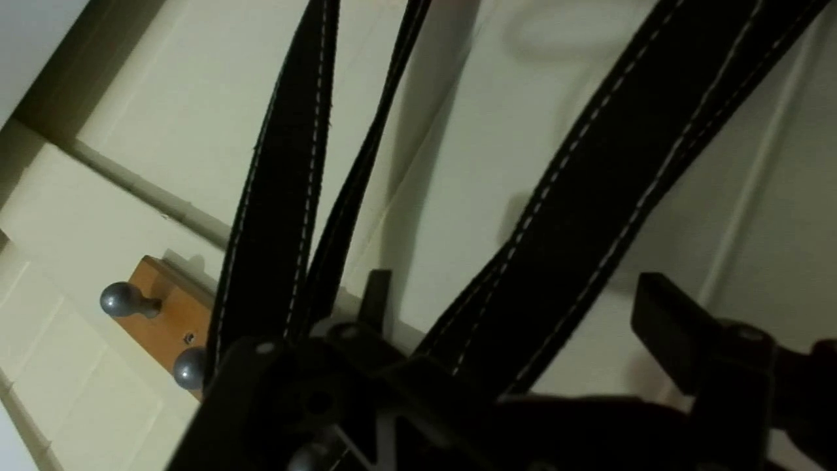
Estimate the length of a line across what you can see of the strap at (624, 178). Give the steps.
True size ≈ 3.2 cm
Edges: (568, 135), (656, 202)
Size in pixels = √((656 - 568)² + (202 - 135)²) = 111 px
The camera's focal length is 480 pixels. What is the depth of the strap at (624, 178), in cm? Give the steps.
Distance from the camera = focal length · true size / size in pixels = 480 · 3.2 / 111 = 13.8 cm
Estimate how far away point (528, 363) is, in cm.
14.8
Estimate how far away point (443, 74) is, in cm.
29.1
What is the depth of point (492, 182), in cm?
25.6
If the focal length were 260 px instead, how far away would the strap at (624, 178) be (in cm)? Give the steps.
Distance from the camera = focal length · true size / size in pixels = 260 · 3.2 / 111 = 7.5 cm
